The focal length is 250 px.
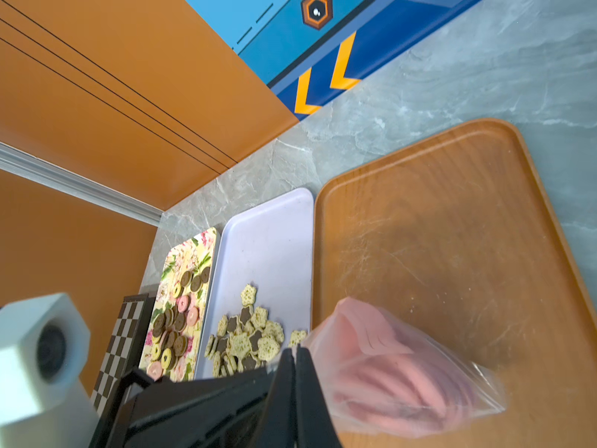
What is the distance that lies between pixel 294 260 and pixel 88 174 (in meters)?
0.687

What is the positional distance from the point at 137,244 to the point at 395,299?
815 millimetres

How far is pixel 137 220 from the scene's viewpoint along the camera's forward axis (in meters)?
0.807

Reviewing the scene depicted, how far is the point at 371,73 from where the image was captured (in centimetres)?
41.2

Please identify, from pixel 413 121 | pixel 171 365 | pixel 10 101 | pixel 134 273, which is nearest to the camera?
pixel 413 121

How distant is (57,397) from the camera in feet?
0.314

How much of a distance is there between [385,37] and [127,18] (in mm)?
385

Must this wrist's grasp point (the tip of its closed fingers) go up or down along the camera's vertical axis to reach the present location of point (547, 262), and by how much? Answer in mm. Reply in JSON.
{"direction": "up", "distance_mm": 22}

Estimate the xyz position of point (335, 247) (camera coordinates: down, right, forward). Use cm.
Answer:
(2.7, 4.6, 31.7)

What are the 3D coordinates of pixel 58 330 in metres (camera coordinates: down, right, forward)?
(0.041, -0.100, 0.104)

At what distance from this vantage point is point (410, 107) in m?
0.320

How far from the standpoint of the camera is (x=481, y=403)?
0.595 ft

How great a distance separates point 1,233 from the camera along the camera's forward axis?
57.5 centimetres

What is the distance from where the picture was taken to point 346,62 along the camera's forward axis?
15.95 inches

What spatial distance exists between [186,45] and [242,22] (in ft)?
0.332

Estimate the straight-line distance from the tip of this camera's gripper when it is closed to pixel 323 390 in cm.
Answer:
6.3

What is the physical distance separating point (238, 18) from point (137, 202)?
2.128 feet

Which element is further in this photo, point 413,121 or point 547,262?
point 413,121

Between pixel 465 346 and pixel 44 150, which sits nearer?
pixel 465 346

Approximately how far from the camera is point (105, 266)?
714 millimetres

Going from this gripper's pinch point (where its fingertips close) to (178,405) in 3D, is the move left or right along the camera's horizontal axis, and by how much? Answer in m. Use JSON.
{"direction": "left", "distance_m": 0.059}

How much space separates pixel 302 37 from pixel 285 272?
1.081ft

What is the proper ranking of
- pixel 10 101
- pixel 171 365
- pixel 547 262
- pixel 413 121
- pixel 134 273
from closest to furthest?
1. pixel 547 262
2. pixel 413 121
3. pixel 171 365
4. pixel 10 101
5. pixel 134 273

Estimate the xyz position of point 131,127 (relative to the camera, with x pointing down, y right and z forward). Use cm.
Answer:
(-19.5, -36.5, 53.9)

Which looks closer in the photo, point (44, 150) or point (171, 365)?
point (171, 365)

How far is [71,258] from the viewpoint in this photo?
2.167ft

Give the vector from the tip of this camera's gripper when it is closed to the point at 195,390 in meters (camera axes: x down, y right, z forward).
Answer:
(0.031, -0.053, 0.034)
